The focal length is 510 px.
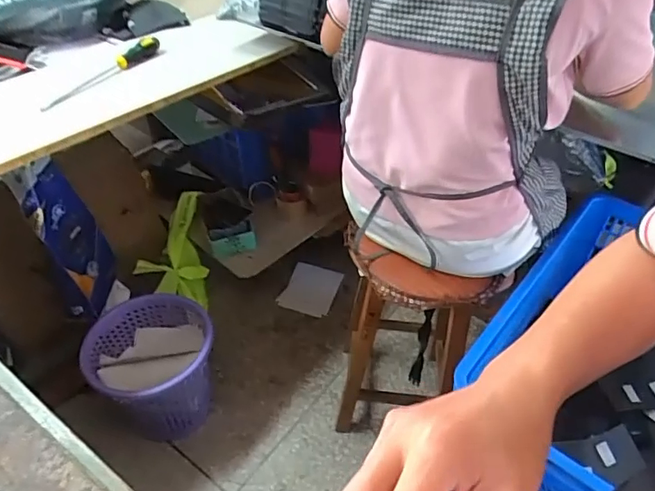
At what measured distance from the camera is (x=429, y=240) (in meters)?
0.838

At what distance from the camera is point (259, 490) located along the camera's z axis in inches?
48.64

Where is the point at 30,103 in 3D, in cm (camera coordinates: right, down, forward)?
(-71.0, -33.9, 123.7)

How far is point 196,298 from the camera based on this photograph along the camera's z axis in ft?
5.304

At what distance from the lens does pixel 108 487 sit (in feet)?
1.536

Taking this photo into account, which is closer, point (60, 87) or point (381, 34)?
point (381, 34)

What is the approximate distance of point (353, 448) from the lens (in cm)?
132.6

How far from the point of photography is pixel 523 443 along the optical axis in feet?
0.749

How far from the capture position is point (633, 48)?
2.200 ft

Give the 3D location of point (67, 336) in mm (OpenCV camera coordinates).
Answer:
(-814, 285, 1626)

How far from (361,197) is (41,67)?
2.873ft

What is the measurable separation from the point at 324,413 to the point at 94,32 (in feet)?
4.174

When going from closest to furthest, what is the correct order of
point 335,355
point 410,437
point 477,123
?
point 410,437
point 477,123
point 335,355

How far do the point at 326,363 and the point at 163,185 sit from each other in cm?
85.8

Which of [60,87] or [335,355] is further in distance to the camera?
[335,355]

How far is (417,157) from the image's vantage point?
742 millimetres

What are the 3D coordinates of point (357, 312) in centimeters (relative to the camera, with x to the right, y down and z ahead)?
(8.9, 20.0, 150.6)

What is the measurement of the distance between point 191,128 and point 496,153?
111.5 cm

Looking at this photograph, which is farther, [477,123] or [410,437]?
[477,123]

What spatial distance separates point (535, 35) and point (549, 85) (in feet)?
0.278

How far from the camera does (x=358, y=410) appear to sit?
1387 mm

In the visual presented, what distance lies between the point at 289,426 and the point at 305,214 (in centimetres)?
64.7

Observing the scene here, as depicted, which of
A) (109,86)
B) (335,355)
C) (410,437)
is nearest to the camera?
(410,437)
